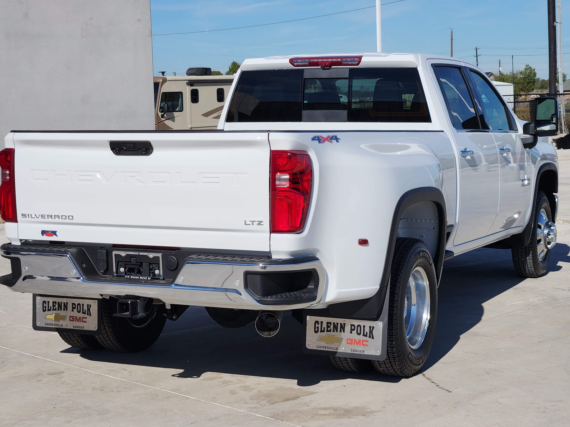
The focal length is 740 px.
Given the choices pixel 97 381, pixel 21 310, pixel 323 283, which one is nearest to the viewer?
pixel 323 283

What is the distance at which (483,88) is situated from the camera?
675 cm

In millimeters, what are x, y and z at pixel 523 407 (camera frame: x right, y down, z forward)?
(1383, 1127, 4296)

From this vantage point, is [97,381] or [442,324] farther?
[442,324]

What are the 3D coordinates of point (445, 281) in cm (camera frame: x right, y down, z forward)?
(177, 75, 817)

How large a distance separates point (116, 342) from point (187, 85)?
1750 cm

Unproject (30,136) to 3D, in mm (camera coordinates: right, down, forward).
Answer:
(-1545, -466, 4471)

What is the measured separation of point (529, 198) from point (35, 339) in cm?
479

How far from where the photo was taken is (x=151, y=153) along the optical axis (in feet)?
13.8

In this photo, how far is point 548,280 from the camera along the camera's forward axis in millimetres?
7990

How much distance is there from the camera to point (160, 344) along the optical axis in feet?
19.4

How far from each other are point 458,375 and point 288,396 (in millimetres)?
1181

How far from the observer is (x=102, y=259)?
14.4 ft

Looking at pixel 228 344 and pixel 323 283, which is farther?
pixel 228 344

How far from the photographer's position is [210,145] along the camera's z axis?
4015 millimetres

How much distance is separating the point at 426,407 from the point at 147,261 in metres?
1.84

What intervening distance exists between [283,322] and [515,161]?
8.56 ft

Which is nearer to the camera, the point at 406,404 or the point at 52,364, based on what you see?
the point at 406,404

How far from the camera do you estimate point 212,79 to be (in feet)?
74.2

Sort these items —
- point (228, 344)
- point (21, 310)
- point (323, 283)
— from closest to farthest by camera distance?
point (323, 283)
point (228, 344)
point (21, 310)

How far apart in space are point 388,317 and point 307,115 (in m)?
2.39

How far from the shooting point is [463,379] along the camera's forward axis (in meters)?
4.84

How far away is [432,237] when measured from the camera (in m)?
5.41
